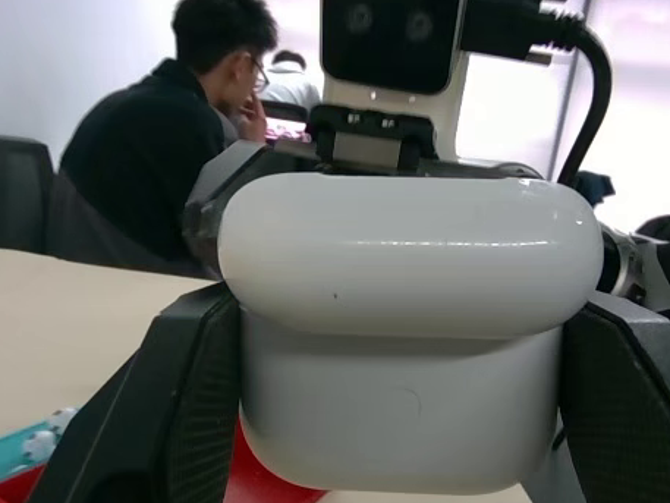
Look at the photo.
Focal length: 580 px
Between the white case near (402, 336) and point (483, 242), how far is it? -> approximately 1.7 cm
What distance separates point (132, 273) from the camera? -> approximately 75.9 cm
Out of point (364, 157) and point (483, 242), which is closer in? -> point (483, 242)
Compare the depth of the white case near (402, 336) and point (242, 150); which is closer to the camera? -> the white case near (402, 336)
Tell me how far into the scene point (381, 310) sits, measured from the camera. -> approximately 7.7 cm
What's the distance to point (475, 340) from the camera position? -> approximately 8.2 cm
